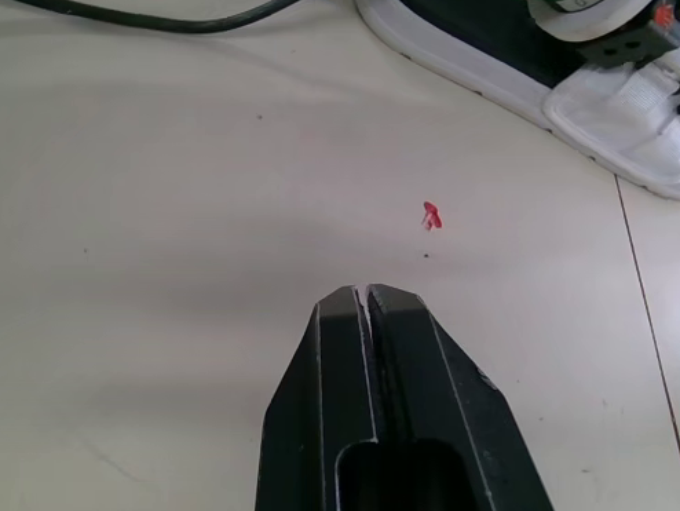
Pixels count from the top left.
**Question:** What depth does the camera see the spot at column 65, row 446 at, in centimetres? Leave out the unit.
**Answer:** 14.2

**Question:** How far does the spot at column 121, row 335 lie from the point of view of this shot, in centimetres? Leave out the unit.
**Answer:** 15.7

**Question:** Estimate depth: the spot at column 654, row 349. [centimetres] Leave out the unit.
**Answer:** 27.9

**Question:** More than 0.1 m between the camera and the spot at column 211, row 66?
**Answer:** Yep

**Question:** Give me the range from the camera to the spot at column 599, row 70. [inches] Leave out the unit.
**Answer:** 11.0

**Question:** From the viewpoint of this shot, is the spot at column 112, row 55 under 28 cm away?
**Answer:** Yep

